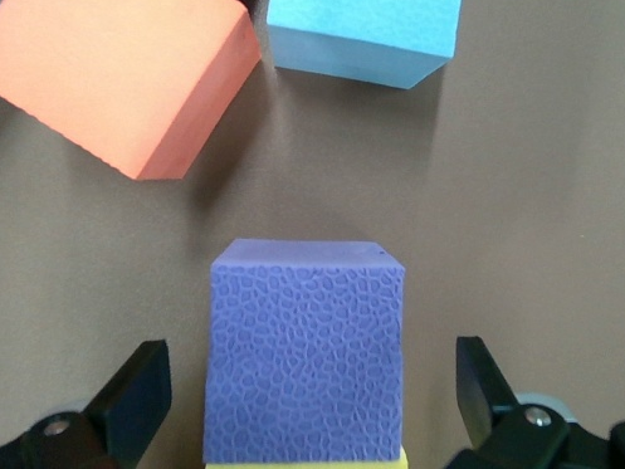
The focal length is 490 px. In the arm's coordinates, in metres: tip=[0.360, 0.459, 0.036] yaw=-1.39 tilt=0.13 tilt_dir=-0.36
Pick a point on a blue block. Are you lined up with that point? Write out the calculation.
Blue block: at (304, 387)
Going straight down, the gripper lands at: (312, 346)
Offset right in the image ≈ -0.002 m
Offset up in the image ≈ -0.006 m
Image right, in the arm's axes = (cos(yaw), sin(yaw)) = (cos(-1.39), sin(-1.39)) = (0.180, -0.984)
Image up, in the arm's axes = (-sin(yaw), cos(yaw)) = (0.984, 0.180)
Move = offset right × image right + offset up × image up = -0.002 × (0.180, -0.984) + (-0.006) × (0.984, 0.180) = (-0.006, 0.001) m
Target = tip + move = (0.360, 0.459) + (-0.006, 0.001) = (0.354, 0.460) m
Length of the move = √((-0.006)² + 0.001²) = 0.006 m
Lined up (within 0.02 m)? 0.006 < 0.02, so yes
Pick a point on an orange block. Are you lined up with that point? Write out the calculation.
Orange block: at (111, 42)
Going straight down, the gripper lands at: (312, 346)
Offset right in the image ≈ -0.058 m
Offset up in the image ≈ 0.098 m
Image right, in the arm's axes = (cos(yaw), sin(yaw)) = (cos(-1.39), sin(-1.39)) = (0.180, -0.984)
Image up, in the arm's axes = (-sin(yaw), cos(yaw)) = (0.984, 0.180)
Move = offset right × image right + offset up × image up = -0.058 × (0.180, -0.984) + 0.098 × (0.984, 0.180) = (0.086, 0.075) m
Target = tip + move = (0.360, 0.459) + (0.086, 0.075) = (0.446, 0.534) m
Length of the move = √(0.086² + 0.075²) = 0.114 m
Lined up (within 0.02 m)? 0.114 ≥ 0.02, so no
